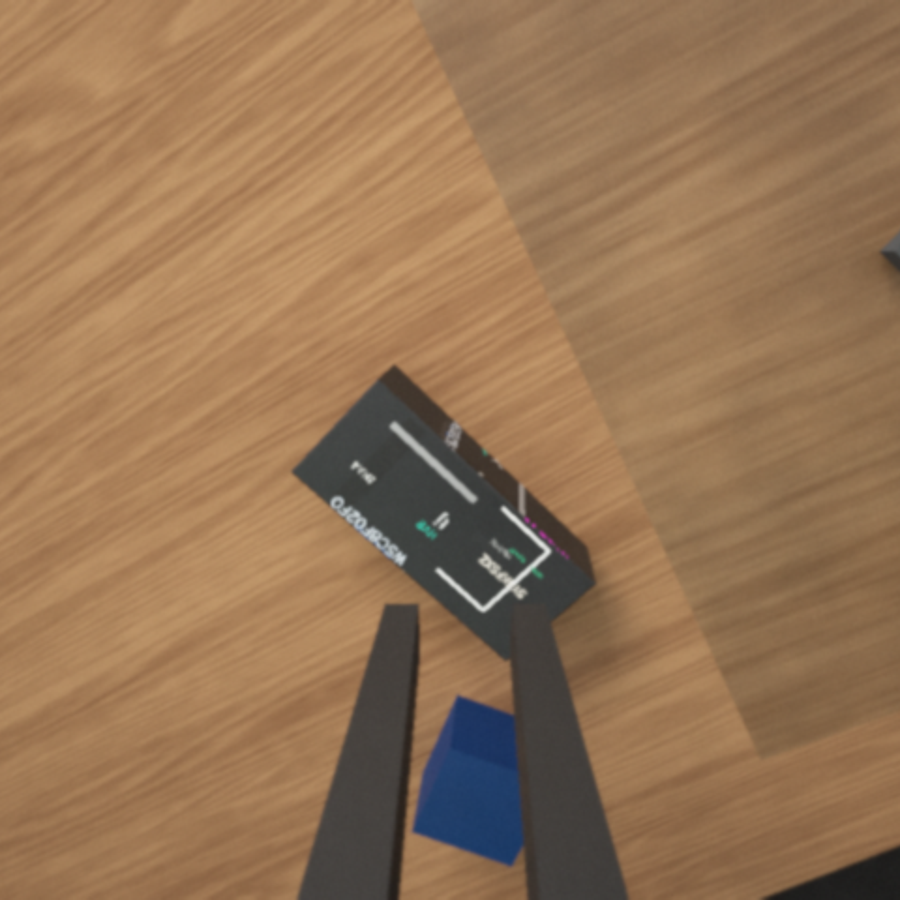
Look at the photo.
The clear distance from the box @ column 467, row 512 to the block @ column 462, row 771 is 4 centimeters.
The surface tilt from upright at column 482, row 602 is 90°.
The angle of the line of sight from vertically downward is 17°.
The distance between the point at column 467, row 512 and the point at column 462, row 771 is 9 centimeters.
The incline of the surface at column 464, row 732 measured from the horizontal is 90°.
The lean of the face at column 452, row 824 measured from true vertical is 90°.
